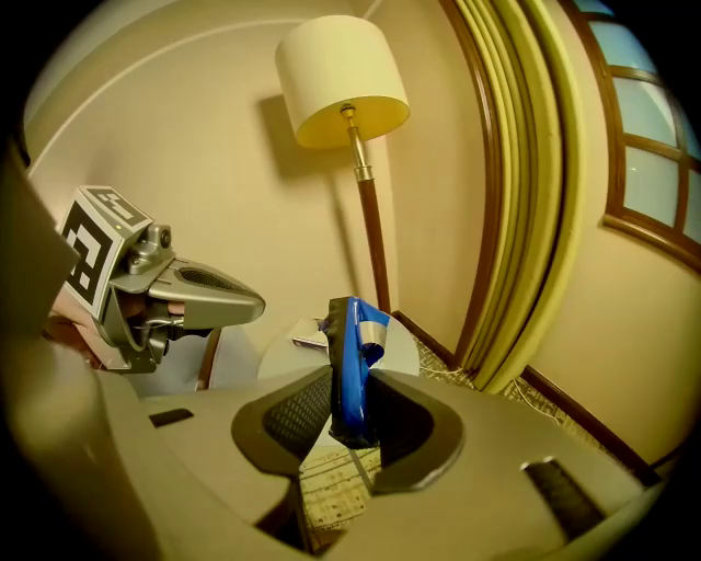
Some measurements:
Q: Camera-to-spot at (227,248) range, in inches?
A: 26 inches.
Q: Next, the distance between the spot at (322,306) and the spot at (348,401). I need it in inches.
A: 37 inches.
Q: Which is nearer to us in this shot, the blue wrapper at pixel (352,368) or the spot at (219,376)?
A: The blue wrapper at pixel (352,368).
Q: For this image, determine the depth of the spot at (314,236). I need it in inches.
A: 32 inches.
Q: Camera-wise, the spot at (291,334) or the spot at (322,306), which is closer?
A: The spot at (291,334).
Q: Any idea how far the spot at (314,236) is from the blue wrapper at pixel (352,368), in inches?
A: 32 inches.
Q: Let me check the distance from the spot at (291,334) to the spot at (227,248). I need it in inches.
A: 21 inches.
